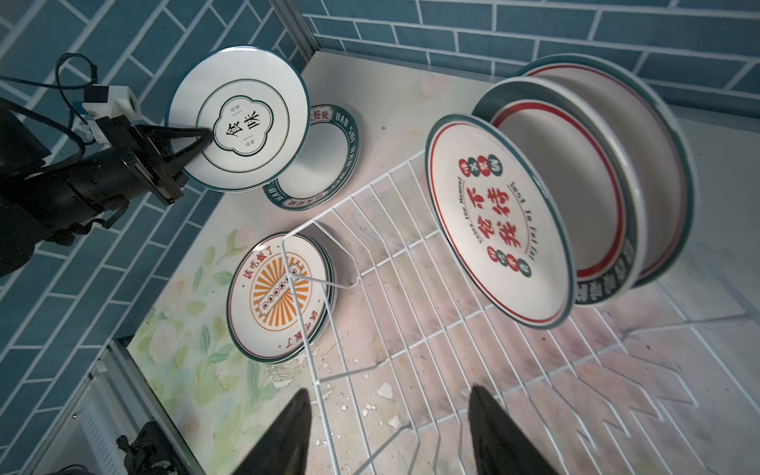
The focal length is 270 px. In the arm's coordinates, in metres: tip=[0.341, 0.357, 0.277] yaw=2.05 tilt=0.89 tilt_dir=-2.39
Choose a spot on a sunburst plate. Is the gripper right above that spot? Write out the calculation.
Sunburst plate: pixel (279, 296)
Going straight down, the gripper lands at: (453, 372)
Gap right in the image ≈ -0.245 m
Gap up in the image ≈ 0.100 m
Image right, in the arm's axes = (cos(yaw), sin(yaw)) = (cos(2.05), sin(2.05)) = (-0.461, 0.887)
Image up, in the arm's axes = (-sin(yaw), cos(yaw)) = (-0.887, -0.461)
Move = gap right × image right + gap up × image up = -0.245 × (-0.461, 0.887) + 0.100 × (-0.887, -0.461) = (0.024, -0.263) m
Target = tip + move = (0.341, 0.357) + (0.024, -0.263) = (0.365, 0.094) m
Distance to move = √(0.024² + (-0.263)²) = 0.264 m
Lined up (within 0.02 m)? 0.264 ≥ 0.02, so no
